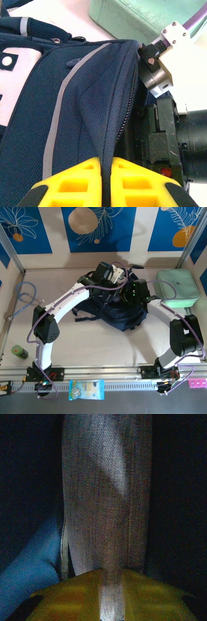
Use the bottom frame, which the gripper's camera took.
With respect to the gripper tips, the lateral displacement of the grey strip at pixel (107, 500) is 3 millimeters left.
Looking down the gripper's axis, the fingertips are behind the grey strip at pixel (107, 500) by 10 millimeters.
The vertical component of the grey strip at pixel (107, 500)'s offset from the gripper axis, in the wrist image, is 42 millimeters up.
